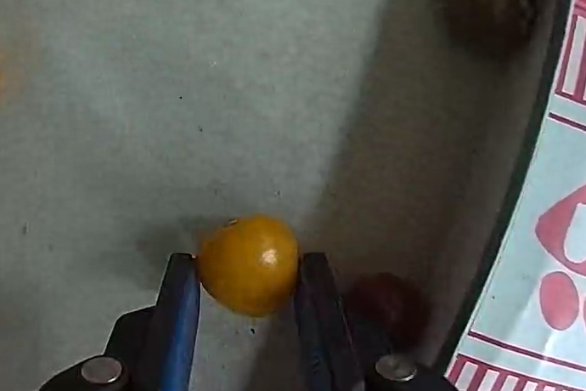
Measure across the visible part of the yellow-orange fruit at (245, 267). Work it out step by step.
Real size ≈ 2.3 cm
Endpoints: (231, 311), (263, 215)
Size in pixels = √((263 - 231)² + (311 - 215)²) = 101 px
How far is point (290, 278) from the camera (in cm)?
11.2
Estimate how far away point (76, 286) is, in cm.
13.9
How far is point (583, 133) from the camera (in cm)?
12.0
